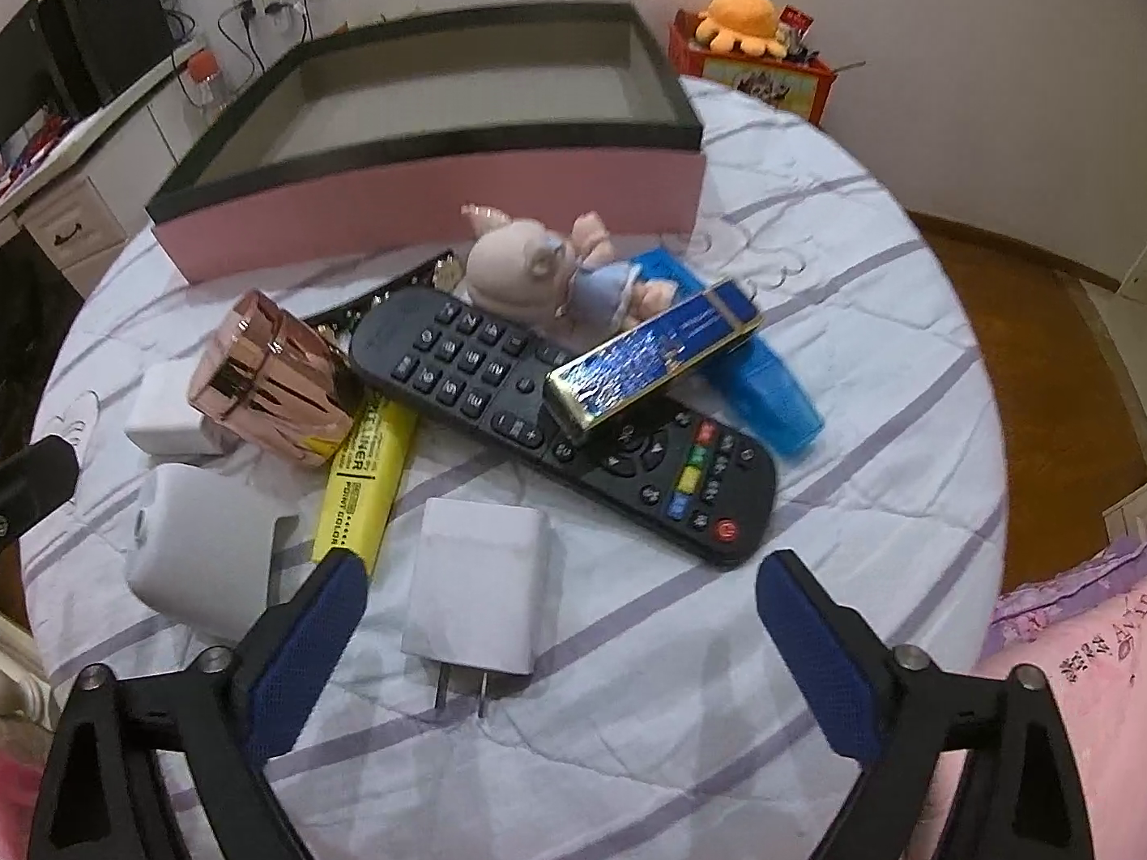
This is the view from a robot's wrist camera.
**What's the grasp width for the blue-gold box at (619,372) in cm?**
2

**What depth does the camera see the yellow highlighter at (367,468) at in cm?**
16

